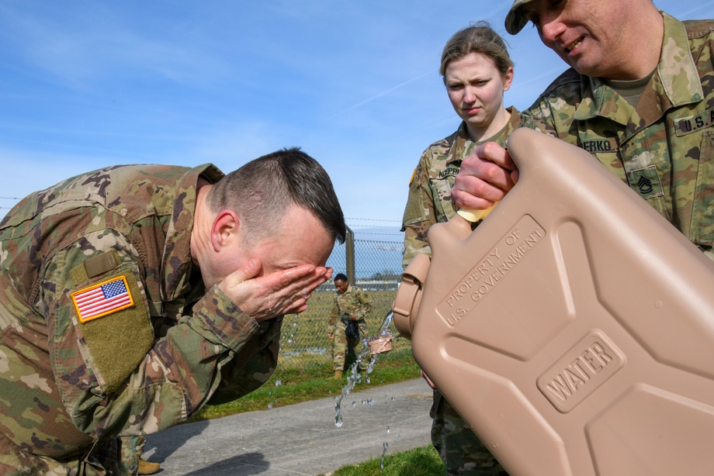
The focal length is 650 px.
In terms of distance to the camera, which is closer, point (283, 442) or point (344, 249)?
point (283, 442)

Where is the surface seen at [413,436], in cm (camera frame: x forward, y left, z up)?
(537, -47, -165)

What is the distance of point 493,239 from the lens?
4.52 feet

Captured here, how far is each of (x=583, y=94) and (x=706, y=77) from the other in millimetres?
429

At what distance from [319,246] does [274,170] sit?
0.27 meters

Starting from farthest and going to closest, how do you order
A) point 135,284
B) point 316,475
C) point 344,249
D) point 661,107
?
point 344,249
point 316,475
point 661,107
point 135,284

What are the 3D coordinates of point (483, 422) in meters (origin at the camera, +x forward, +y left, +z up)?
(1.38, -0.27, -0.39)

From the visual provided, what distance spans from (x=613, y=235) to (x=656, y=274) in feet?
0.34

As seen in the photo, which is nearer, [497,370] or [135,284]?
[497,370]

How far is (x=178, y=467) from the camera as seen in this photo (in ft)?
15.2

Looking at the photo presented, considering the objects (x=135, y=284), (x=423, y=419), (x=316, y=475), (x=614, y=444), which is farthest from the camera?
(x=423, y=419)

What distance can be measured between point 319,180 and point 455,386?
788 mm

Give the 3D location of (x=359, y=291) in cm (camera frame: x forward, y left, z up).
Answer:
(952, -4, -79)

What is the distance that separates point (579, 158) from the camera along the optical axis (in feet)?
4.25

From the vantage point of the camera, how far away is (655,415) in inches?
46.1

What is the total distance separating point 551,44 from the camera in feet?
6.93

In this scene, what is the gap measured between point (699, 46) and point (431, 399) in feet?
18.0

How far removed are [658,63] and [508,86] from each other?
4.33 feet

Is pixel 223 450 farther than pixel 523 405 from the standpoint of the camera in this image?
Yes

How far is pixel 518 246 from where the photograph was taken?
1336 mm

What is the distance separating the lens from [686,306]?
1.13 meters

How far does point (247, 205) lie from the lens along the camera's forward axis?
1888 millimetres

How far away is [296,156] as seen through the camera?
2.02m
